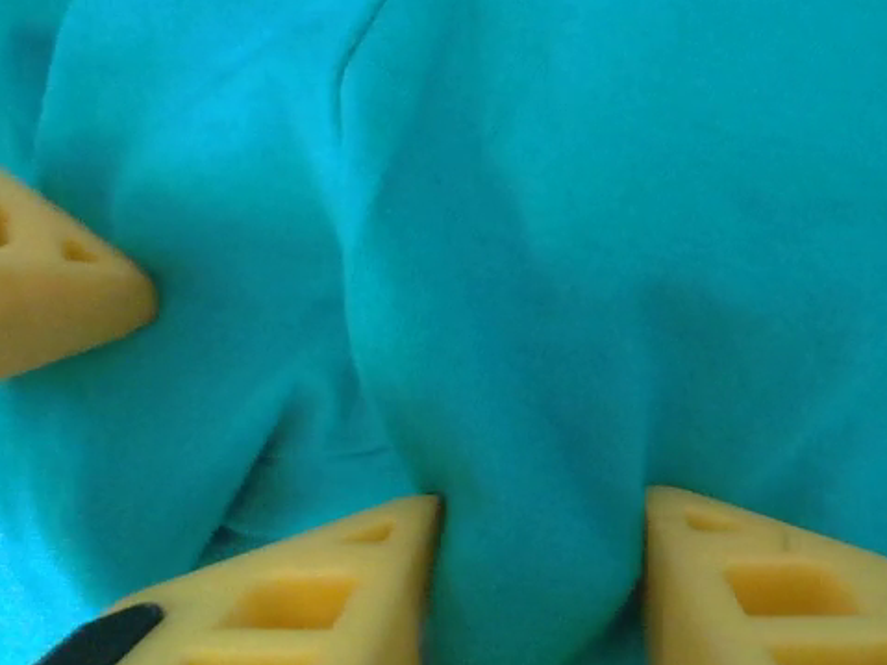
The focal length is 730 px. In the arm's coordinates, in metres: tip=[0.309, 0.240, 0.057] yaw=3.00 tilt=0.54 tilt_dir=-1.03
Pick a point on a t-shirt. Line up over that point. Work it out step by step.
T-shirt: at (530, 363)
Going straight down, the gripper lands at: (540, 526)
Error right in the picture ~ -0.003 m
Error up in the picture ~ 0.020 m
Picture right, in the arm's axes = (cos(yaw), sin(yaw)) = (cos(3.00), sin(3.00)) = (-0.990, 0.141)
Picture up, in the arm's axes = (-sin(yaw), cos(yaw)) = (-0.141, -0.990)
Move = error right * picture right + error up * picture up = -0.003 * (-0.990, 0.141) + 0.020 * (-0.141, -0.990) = (0.000, -0.020) m
New position = tip + move = (0.309, 0.240) + (0.000, -0.020) = (0.309, 0.220) m
Distance to move = sqrt(0.000**2 + (-0.020)**2) = 0.02000 m
Lined up before the move (within 0.02 m)? 0.02000 >= 0.02, so no
